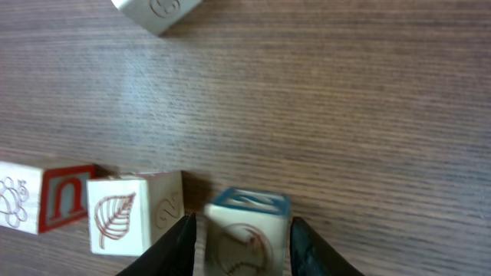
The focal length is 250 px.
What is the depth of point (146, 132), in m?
0.131
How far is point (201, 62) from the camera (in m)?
0.125
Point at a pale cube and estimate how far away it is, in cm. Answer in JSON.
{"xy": [248, 214], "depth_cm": 8.0}
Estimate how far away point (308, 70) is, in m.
0.113
